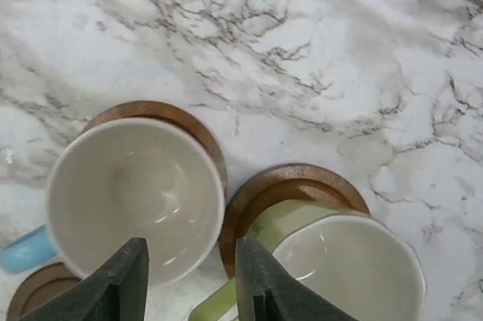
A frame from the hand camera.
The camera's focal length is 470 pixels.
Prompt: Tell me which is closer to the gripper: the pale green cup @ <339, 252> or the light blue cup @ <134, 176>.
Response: The pale green cup.

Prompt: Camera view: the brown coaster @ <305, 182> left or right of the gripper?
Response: Right.

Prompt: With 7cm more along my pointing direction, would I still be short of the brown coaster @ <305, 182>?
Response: Yes.

